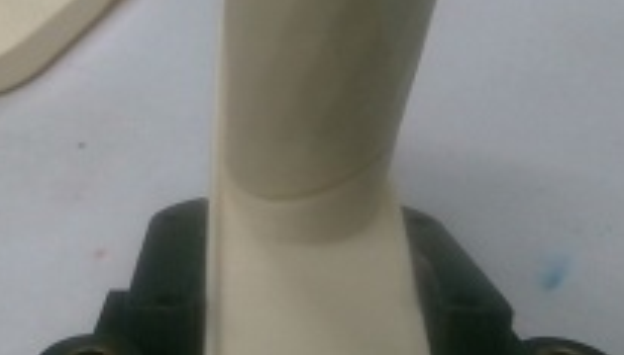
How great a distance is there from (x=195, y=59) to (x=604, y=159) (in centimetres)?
16.4

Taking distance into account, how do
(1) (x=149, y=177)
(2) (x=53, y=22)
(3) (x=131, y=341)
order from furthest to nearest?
(2) (x=53, y=22)
(1) (x=149, y=177)
(3) (x=131, y=341)

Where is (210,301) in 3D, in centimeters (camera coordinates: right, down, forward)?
(-1.3, 1.6, 8.3)

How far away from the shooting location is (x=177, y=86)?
0.893 ft

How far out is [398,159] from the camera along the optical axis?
214mm

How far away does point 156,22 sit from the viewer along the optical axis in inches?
12.32

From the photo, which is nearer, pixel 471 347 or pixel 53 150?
pixel 471 347

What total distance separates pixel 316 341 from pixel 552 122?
15.2cm

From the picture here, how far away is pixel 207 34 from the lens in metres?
0.295

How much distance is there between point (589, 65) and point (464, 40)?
0.043 m

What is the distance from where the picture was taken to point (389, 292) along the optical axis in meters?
0.087

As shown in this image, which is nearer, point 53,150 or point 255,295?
point 255,295

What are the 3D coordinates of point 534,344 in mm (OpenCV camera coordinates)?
(25, 19, 76)

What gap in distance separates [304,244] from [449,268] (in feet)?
0.064

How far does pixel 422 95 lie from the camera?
0.760 ft

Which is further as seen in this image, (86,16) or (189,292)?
(86,16)

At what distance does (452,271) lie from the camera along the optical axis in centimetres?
8.8

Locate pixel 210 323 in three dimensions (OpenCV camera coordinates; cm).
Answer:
(-1.3, 1.8, 8.1)

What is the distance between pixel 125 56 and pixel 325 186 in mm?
233

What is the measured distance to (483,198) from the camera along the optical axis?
195mm

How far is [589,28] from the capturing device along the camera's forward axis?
0.235 meters

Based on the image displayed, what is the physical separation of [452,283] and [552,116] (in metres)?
0.141

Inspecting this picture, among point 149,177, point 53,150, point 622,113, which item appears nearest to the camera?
point 622,113
